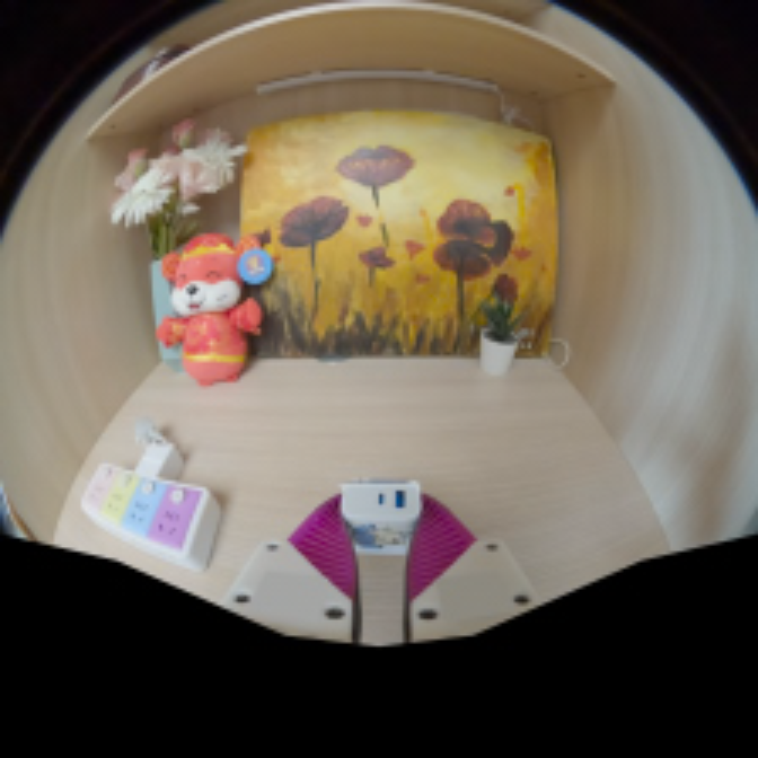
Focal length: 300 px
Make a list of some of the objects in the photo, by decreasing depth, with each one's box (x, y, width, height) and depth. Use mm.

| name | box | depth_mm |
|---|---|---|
| small potted plant | [477, 274, 48, 102] | 397 |
| yellow flower painting | [240, 112, 318, 243] | 388 |
| red plush toy | [156, 233, 108, 153] | 369 |
| light blue vase | [149, 261, 34, 111] | 361 |
| pink and white flower | [152, 152, 68, 48] | 277 |
| white power adapter | [135, 420, 48, 61] | 240 |
| white power adapter | [342, 481, 81, 74] | 117 |

